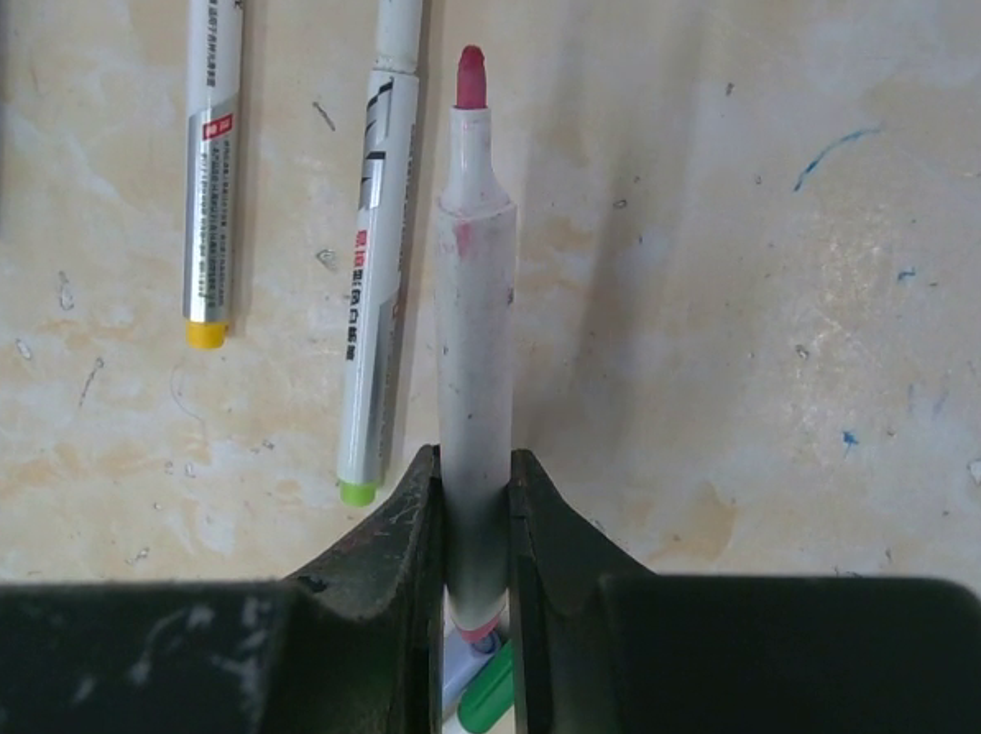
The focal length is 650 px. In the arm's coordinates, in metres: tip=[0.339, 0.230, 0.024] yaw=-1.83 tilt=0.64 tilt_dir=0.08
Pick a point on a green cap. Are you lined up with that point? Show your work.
Green cap: pixel (488, 697)
Going straight down, the gripper lands at: (493, 447)
Offset right in the picture ≈ 0.001 m
Offset up in the picture ≈ -0.068 m
Picture right, in the arm's axes = (cos(yaw), sin(yaw)) = (cos(-1.83), sin(-1.83)) = (-0.256, -0.967)
Picture up, in the arm's axes = (-sin(yaw), cos(yaw)) = (0.967, -0.256)
Move = offset right × picture right + offset up × picture up = 0.001 × (-0.256, -0.967) + (-0.068) × (0.967, -0.256) = (-0.066, 0.016) m
New position = tip + move = (0.339, 0.230) + (-0.066, 0.016) = (0.273, 0.246) m
Length of the move = √((-0.066)² + 0.016²) = 0.068 m
Lined up (within 0.02 m)? 0.068 ≥ 0.02, so no
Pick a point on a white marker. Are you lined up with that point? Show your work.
White marker: pixel (393, 79)
Going straight down, the gripper lands at: (493, 447)
Offset right in the picture ≈ -0.017 m
Offset up in the picture ≈ 0.081 m
Picture right, in the arm's axes = (cos(yaw), sin(yaw)) = (cos(-1.83), sin(-1.83)) = (-0.256, -0.967)
Picture up, in the arm's axes = (-sin(yaw), cos(yaw)) = (0.967, -0.256)
Move = offset right × picture right + offset up × picture up = -0.017 × (-0.256, -0.967) + 0.081 × (0.967, -0.256) = (0.083, -0.004) m
New position = tip + move = (0.339, 0.230) + (0.083, -0.004) = (0.422, 0.226) m
Length of the move = √(0.083² + (-0.004)²) = 0.083 m
Lined up (within 0.02 m)? 0.083 ≥ 0.02, so no
